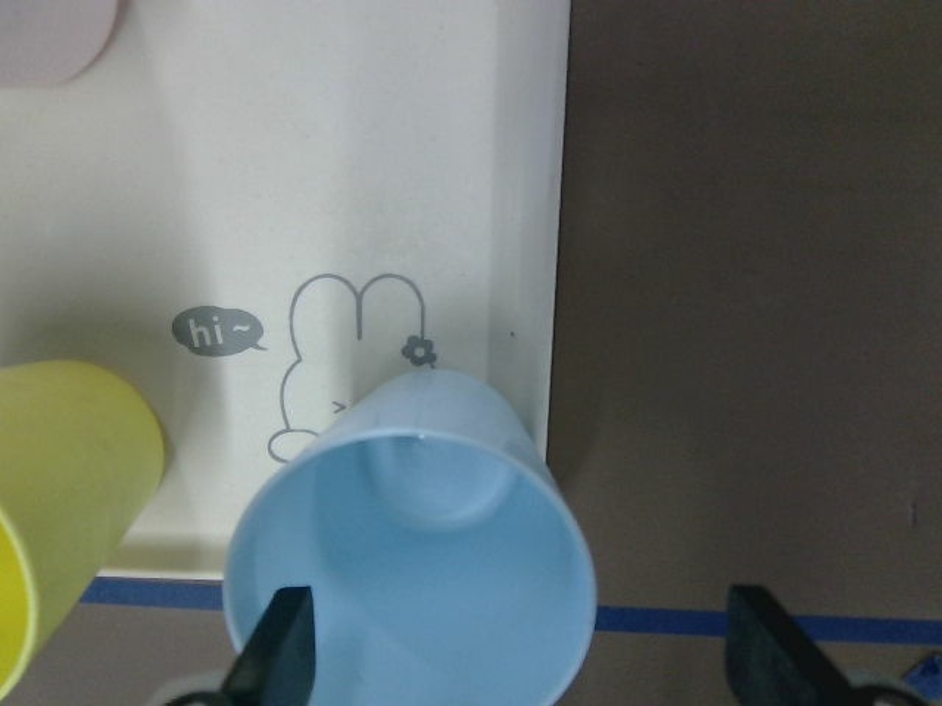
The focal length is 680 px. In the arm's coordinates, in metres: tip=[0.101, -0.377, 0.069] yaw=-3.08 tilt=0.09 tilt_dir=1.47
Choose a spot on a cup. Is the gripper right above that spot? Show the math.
Cup: pixel (423, 521)
Spot straight below the gripper: (518, 513)
Offset right in the picture ≈ -0.031 m
Offset up in the picture ≈ -0.008 m
Picture right, in the arm's axes = (cos(yaw), sin(yaw)) = (cos(-3.08), sin(-3.08)) = (-0.998, -0.062)
Picture up, in the arm's axes = (-sin(yaw), cos(yaw)) = (0.062, -0.998)
Move = offset right × picture right + offset up × picture up = -0.031 × (-0.998, -0.062) + (-0.008) × (0.062, -0.998) = (0.030, 0.010) m
New position = tip + move = (0.101, -0.377) + (0.030, 0.010) = (0.131, -0.367) m
Distance to move = √(0.030² + 0.010²) = 0.032 m
Lined up (within 0.02 m)? 0.032 ≥ 0.02, so no
